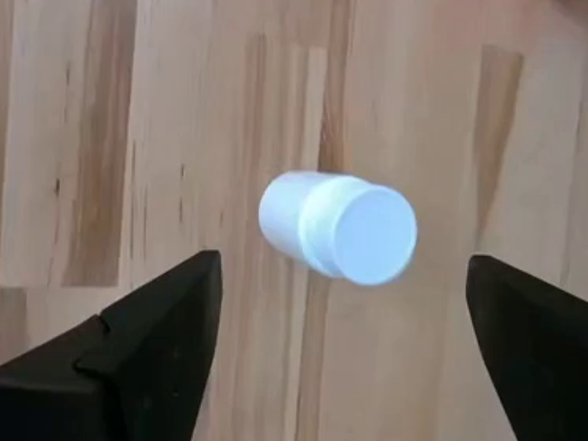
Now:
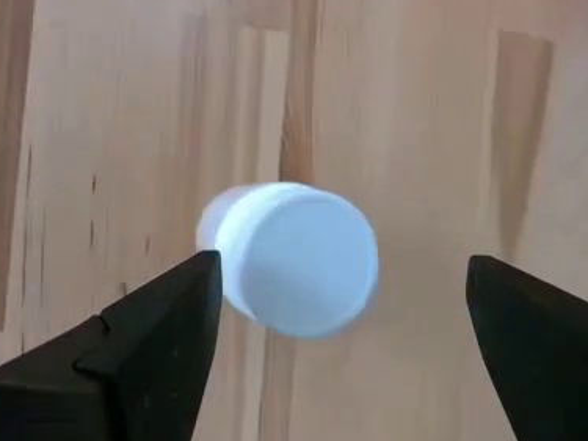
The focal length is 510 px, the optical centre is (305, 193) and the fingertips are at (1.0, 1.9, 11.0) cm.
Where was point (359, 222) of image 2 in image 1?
[406, 209]
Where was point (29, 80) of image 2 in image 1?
[132, 90]
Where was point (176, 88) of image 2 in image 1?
[242, 95]
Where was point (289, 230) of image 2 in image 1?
[362, 215]
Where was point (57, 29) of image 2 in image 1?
[153, 48]
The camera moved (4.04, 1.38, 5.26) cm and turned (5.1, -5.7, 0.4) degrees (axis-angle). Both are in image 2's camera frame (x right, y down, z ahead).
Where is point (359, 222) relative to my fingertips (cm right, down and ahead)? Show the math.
In image 1: (406, 209)
Lens distortion: small
Without the rotation = (406, 209) rotated by (-5.1, 5.7, -0.4) degrees = (461, 255)
Parallax in x = 461 − 359 = 102 px
Pixels from centre = 461 − 305 = 156 px
Depth = (focal length × move right − pixels from centre × move ahead) ÷ parallax = (510 × 4.04 − 156 × 5.26) ÷ 102 = (2060.4 − 820.56) ÷ 102 = 1239.84 ÷ 102 = 12.2 cm
Right of the camera = (x − centre x) × depth ÷ focal length = (359 − 305) × 12.2 ÷ 510 = 1.3 cm
Down from the camera = (y − centre y) × depth ÷ focal length = (222 − 193) × 12.2 ÷ 510 = 0.7 cm
From the fingertips = (right, down, depth) − fingertips = (1.3, 0.7, 12.2) − (1.0, 1.9, 11.0) = (0.3, -1.2, 1.2) cm
Between the fingers? no
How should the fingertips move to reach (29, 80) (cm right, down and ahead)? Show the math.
In image 1: (132, 90)
Lens distortion: small
Without the rotation = (132, 90) rotated by (-5.1, 5.7, -0.4) degrees = (188, 140)
Parallax in x = 188 − 29 = 159 px
Pixels from centre = 188 − 305 = -117 px
Depth = (focal length × move right − pixels from centre × move ahead) ÷ parallax = (510 × 4.04 − (-117) × 5.26) ÷ 159 = (2060.4 − (-615.42)) ÷ 159 = 2675.82 ÷ 159 = 16.8 cm
Right of the camera ≈ -9.2 cm
Down from the camera ≈ -3.8 cm
From the fingertips = (right, down, depth) − fingertips = (-9.2, -3.8, 16.8) − (1.0, 1.9, 11.0) = (-10.2, -5.7, 5.8) cm
Between the fingers? no
